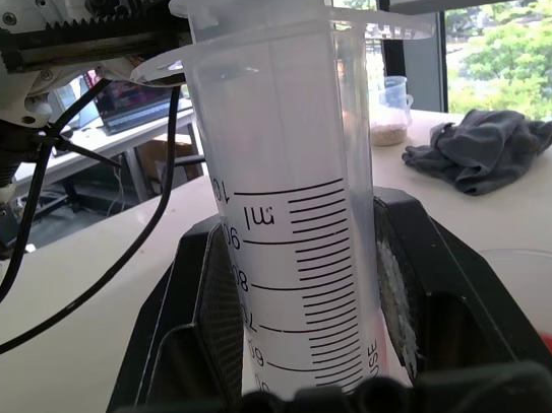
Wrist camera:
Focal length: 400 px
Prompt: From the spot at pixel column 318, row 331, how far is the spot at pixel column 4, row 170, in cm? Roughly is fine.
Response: 20cm.

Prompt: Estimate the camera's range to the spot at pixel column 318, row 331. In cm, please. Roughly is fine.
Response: 9cm.

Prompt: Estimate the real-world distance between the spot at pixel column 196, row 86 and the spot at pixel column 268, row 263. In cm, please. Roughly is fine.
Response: 4cm.

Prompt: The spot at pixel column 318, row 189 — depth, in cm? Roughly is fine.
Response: 8cm.

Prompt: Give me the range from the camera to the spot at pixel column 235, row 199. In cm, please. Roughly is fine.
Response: 8cm.

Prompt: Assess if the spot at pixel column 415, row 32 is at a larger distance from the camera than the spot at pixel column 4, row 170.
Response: No.

